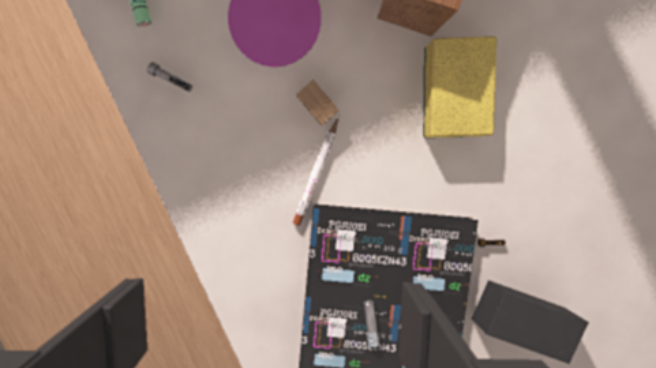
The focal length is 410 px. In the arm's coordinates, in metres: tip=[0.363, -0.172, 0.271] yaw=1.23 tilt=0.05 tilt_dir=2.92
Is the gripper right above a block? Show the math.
Block: pixel (317, 102)
Where the gripper would land: (300, 200)
Gap right in the image ≈ 0.015 m
Gap up in the image ≈ 0.095 m
Image right, in the arm's axes = (cos(yaw), sin(yaw)) = (cos(1.23), sin(1.23)) = (0.334, 0.942)
Image up, in the arm's axes = (-sin(yaw), cos(yaw)) = (-0.942, 0.334)
Move = gap right × image right + gap up × image up = 0.015 × (0.334, 0.942) + 0.095 × (-0.942, 0.334) = (-0.084, 0.046) m
Target = tip + move = (0.363, -0.172) + (-0.084, 0.046) = (0.279, -0.126) m
Length of the move = √((-0.084)² + 0.046²) = 0.096 m
Lined up (within 0.02 m)? 0.096 ≥ 0.02, so no
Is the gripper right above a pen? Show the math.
Pen: pixel (315, 173)
Where the gripper would land: (300, 200)
Gap right in the image ≈ 0.016 m
Gap up in the image ≈ 0.028 m
Image right, in the arm's axes = (cos(yaw), sin(yaw)) = (cos(1.23), sin(1.23)) = (0.334, 0.942)
Image up, in the arm's axes = (-sin(yaw), cos(yaw)) = (-0.942, 0.334)
Move = gap right × image right + gap up × image up = 0.016 × (0.334, 0.942) + 0.028 × (-0.942, 0.334) = (-0.021, 0.024) m
Target = tip + move = (0.363, -0.172) + (-0.021, 0.024) = (0.342, -0.148) m
Length of the move = √((-0.021)² + 0.024²) = 0.032 m
Lined up (within 0.02 m)? 0.032 ≥ 0.02, so no
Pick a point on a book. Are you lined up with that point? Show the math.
Book: pixel (336, 318)
Where the gripper would land: (300, 200)
Gap right in the image ≈ 0.038 m
Gap up in the image ≈ -0.116 m
Image right, in the arm's axes = (cos(yaw), sin(yaw)) = (cos(1.23), sin(1.23)) = (0.334, 0.942)
Image up, in the arm's axes = (-sin(yaw), cos(yaw)) = (-0.942, 0.334)
Move = gap right × image right + gap up × image up = 0.038 × (0.334, 0.942) + (-0.116) × (-0.942, 0.334) = (0.122, -0.003) m
Target = tip + move = (0.363, -0.172) + (0.122, -0.003) = (0.485, -0.175) m
Length of the move = √(0.122² + (-0.003)²) = 0.122 m
Lined up (within 0.02 m)? 0.122 ≥ 0.02, so no
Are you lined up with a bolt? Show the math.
Bolt: pixel (168, 77)
Where the gripper would land: (300, 200)
Gap right in the image ≈ -0.127 m
Gap up in the image ≈ 0.118 m
Image right, in the arm's axes = (cos(yaw), sin(yaw)) = (cos(1.23), sin(1.23)) = (0.334, 0.942)
Image up, in the arm's axes = (-sin(yaw), cos(yaw)) = (-0.942, 0.334)
Move = gap right × image right + gap up × image up = -0.127 × (0.334, 0.942) + 0.118 × (-0.942, 0.334) = (-0.154, -0.080) m
Target = tip + move = (0.363, -0.172) + (-0.154, -0.080) = (0.209, -0.252) m
Length of the move = √((-0.154)² + (-0.080)²) = 0.174 m
Lined up (within 0.02 m)? 0.174 ≥ 0.02, so no
